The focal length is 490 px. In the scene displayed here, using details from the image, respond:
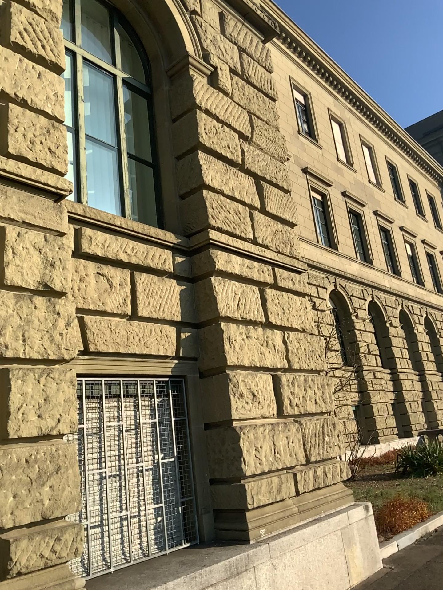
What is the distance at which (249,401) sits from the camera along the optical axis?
4.95 m

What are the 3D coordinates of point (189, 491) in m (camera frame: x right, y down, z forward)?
(-0.30, 1.94, 4.70)

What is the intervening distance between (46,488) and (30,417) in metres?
0.46

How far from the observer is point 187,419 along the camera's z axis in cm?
488

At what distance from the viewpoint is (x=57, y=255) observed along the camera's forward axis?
369 cm

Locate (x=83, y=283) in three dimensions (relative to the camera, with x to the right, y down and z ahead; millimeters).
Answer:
(-1163, -44, 4156)

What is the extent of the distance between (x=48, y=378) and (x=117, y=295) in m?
1.32

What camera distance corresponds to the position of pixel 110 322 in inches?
170

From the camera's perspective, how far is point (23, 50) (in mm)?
3988

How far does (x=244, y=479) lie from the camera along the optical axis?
4629mm

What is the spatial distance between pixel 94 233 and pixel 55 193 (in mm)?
656

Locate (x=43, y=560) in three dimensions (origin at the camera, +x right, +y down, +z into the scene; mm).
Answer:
(-1079, 1659, 2998)

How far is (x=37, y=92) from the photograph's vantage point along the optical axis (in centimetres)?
395

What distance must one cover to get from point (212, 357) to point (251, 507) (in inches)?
57.9

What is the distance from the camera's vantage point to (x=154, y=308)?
16.0 ft

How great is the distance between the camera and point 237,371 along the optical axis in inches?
196
